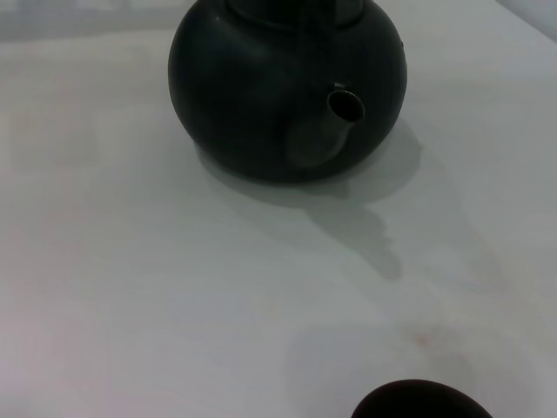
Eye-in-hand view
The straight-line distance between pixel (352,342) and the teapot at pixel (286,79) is 5 inches.
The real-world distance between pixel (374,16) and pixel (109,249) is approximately 7 inches.
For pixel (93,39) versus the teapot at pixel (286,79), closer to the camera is the teapot at pixel (286,79).
